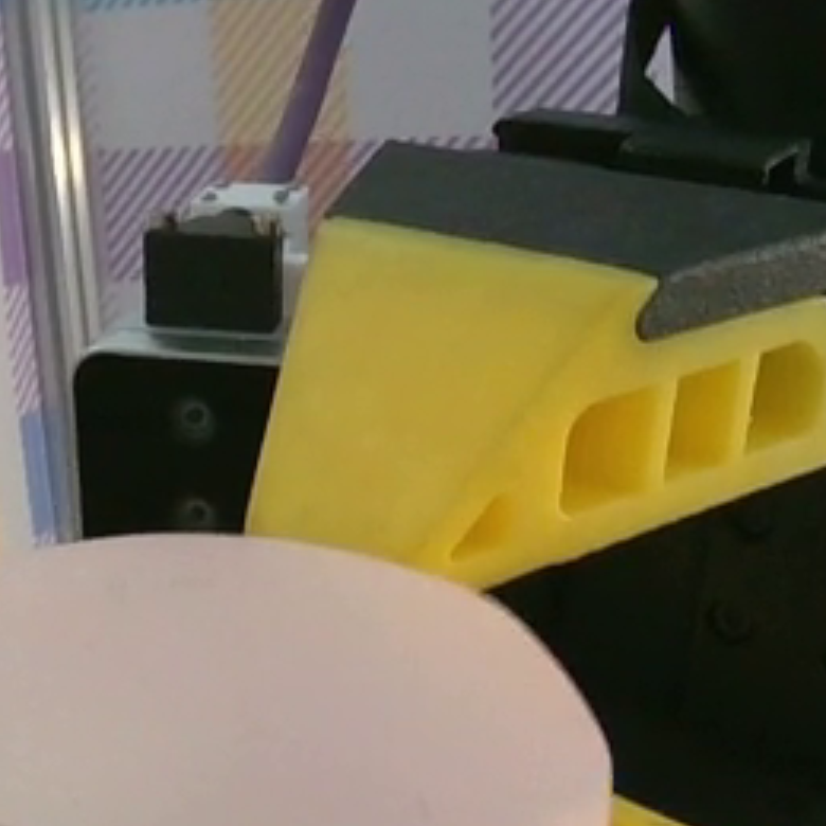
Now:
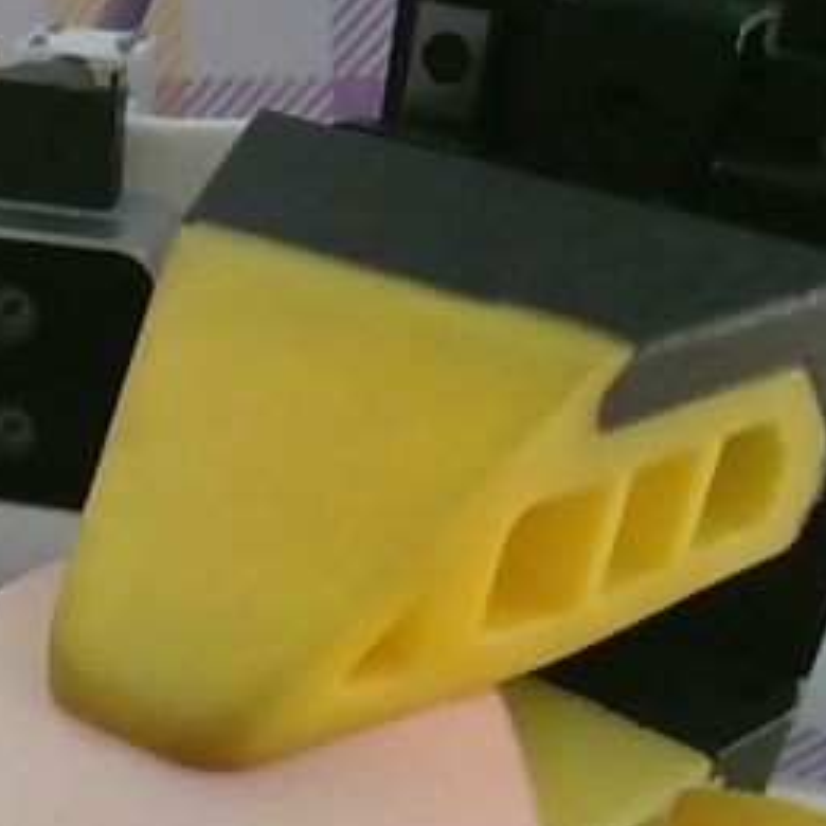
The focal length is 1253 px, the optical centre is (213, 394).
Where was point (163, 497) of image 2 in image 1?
moved
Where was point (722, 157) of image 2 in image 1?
moved
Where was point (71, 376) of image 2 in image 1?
hidden
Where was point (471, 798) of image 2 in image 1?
moved
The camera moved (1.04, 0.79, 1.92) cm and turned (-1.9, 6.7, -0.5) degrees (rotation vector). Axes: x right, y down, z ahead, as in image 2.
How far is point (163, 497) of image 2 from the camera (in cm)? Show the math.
In image 1: it moved, so can't triangulate
Depth: about 8.5 cm
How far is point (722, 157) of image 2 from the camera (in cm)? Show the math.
In image 1: it moved, so can't triangulate
Depth: about 12.7 cm
